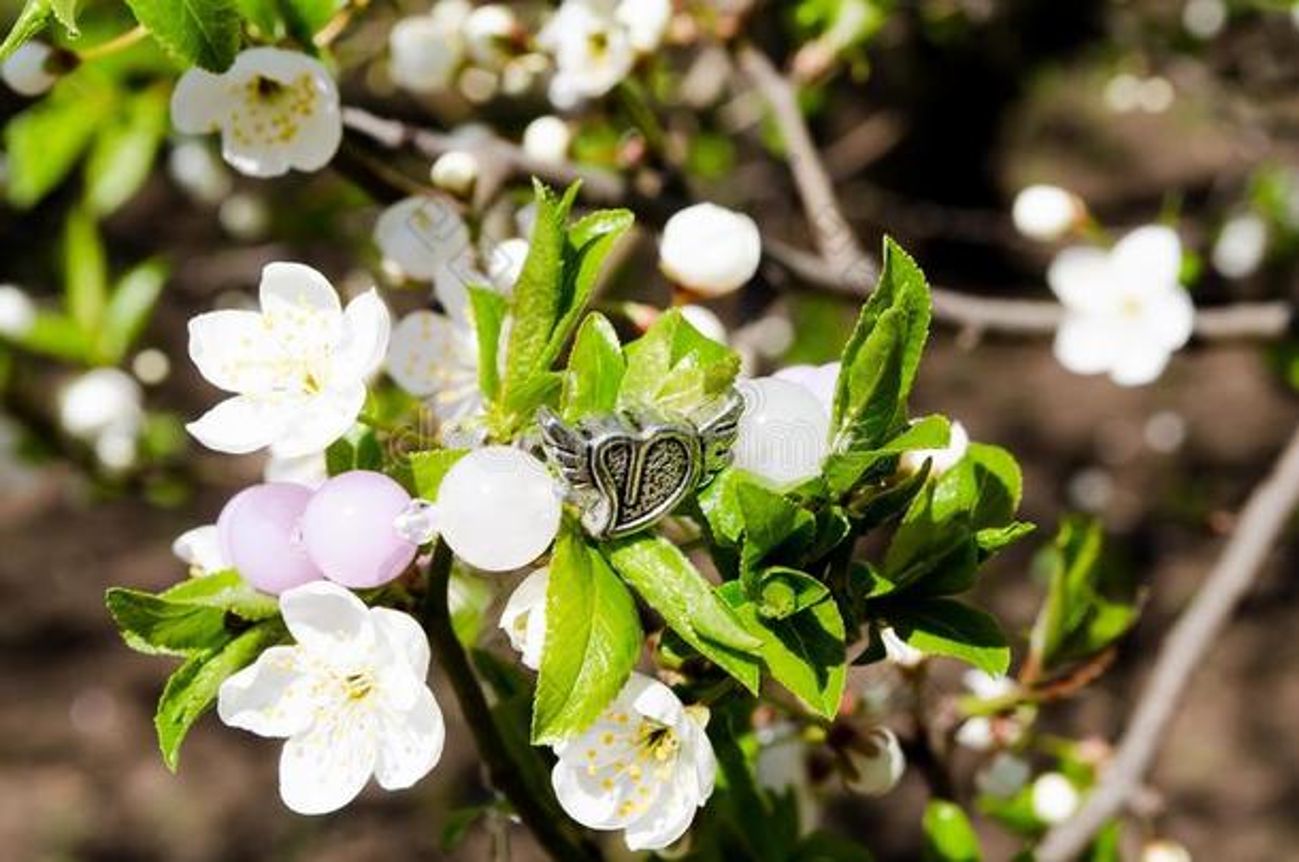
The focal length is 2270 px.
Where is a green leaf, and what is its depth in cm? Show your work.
Position in the image: (582, 641)
Edge pixels: (571, 735), (580, 533)
Size in the image = sqrt((580 - 571)^2 + (735 - 533)^2) = 202 px
Physical size ≈ 1.7 cm
Distance = focal length * physical size / size in the image = 2270 * 1.7 / 202 = 19.1 cm
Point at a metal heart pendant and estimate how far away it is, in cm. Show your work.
Position in the image: (637, 460)
Edge pixels: (565, 479), (733, 437)
Size in the image = sqrt((733 - 565)^2 + (479 - 437)^2) = 173 px
Physical size ≈ 1.4 cm
Distance = focal length * physical size / size in the image = 2270 * 1.4 / 173 = 18.4 cm
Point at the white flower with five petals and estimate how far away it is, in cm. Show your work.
Position in the image: (339, 699)
Edge pixels: (309, 584), (360, 790)
Size in the image = sqrt((360 - 309)^2 + (790 - 584)^2) = 212 px
Physical size ≈ 1.9 cm
Distance = focal length * physical size / size in the image = 2270 * 1.9 / 212 = 20.3 cm
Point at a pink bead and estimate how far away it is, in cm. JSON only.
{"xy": [358, 528], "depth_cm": 18.6}
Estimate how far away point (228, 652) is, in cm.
19.8
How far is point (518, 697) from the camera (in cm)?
21.8
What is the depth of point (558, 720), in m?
0.18
